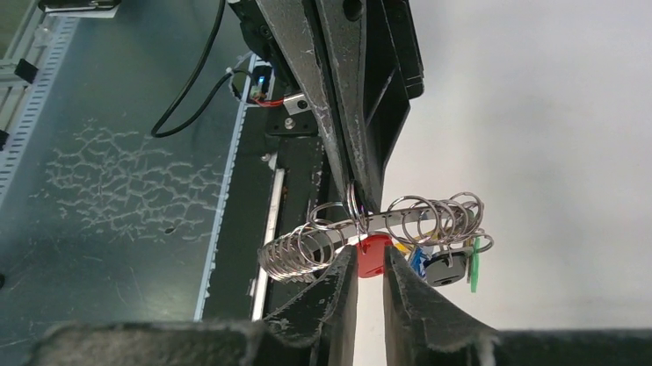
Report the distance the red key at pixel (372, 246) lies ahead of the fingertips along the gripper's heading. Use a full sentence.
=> To be level with the red key at pixel (372, 246), the gripper must still advance 0.009 metres.
